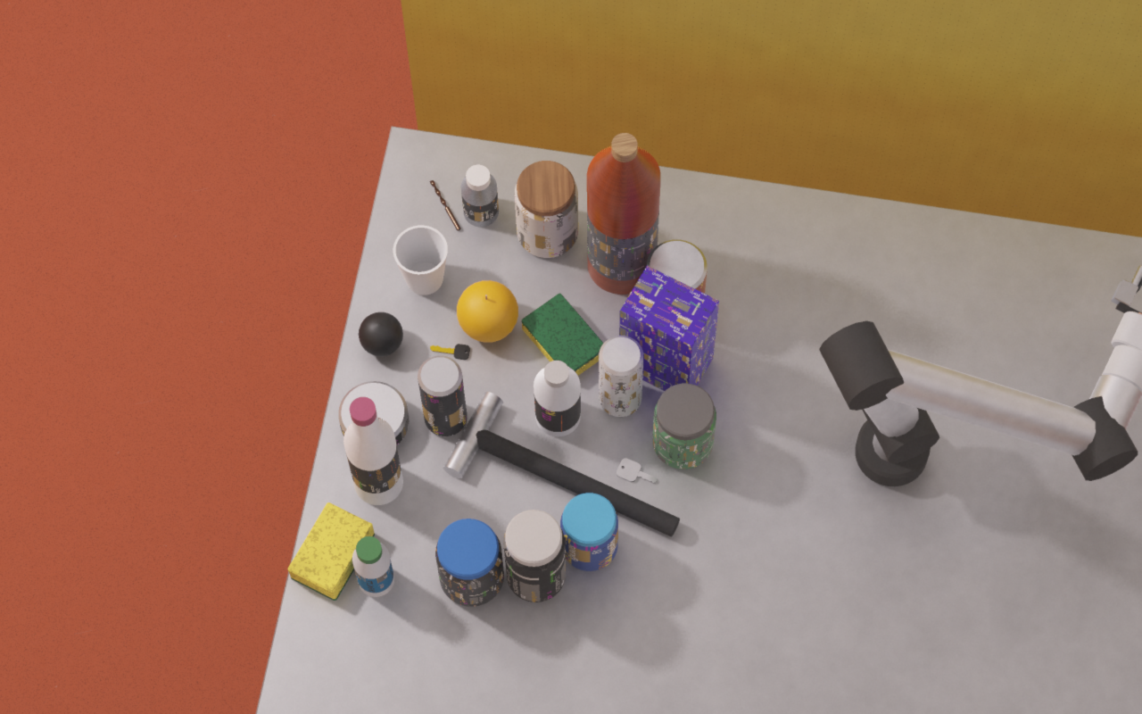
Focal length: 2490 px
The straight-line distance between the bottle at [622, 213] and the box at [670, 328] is 0.5 ft.
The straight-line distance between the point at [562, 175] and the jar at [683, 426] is 1.2 ft.
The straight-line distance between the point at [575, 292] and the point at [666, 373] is 0.6 ft.
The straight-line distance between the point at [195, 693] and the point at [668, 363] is 3.4 ft.
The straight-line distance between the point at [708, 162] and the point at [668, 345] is 1.9 ft.
